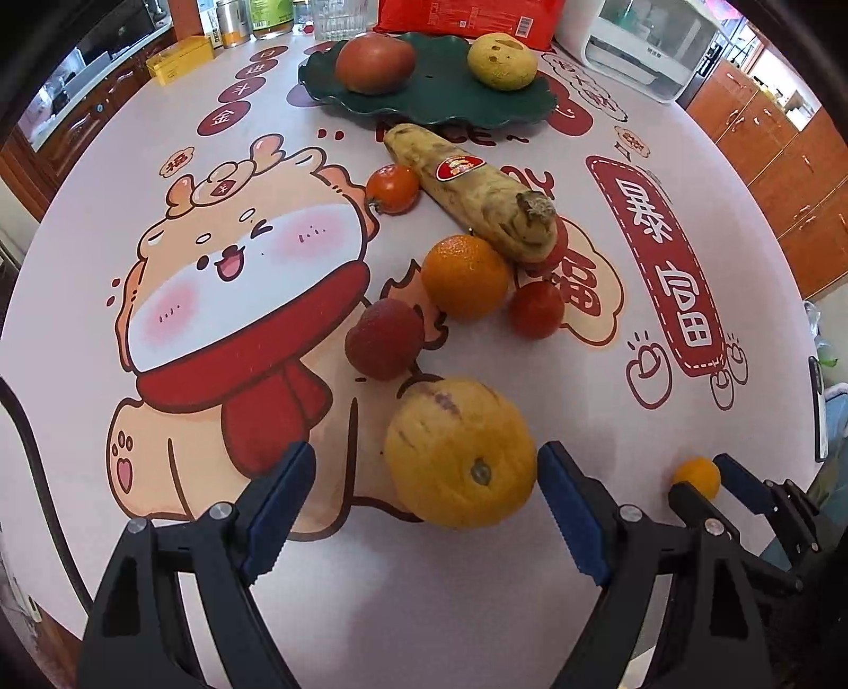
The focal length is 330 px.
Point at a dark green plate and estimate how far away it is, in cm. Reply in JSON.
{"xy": [424, 103], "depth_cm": 20.9}
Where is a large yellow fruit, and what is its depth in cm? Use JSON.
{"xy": [460, 452], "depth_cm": 9.0}
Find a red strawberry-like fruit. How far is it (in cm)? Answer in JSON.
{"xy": [383, 338], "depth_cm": 12.5}
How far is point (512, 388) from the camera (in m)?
0.15
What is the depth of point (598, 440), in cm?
14.9
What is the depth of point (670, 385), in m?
0.16
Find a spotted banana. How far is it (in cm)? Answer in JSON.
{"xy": [477, 193], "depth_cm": 12.9}
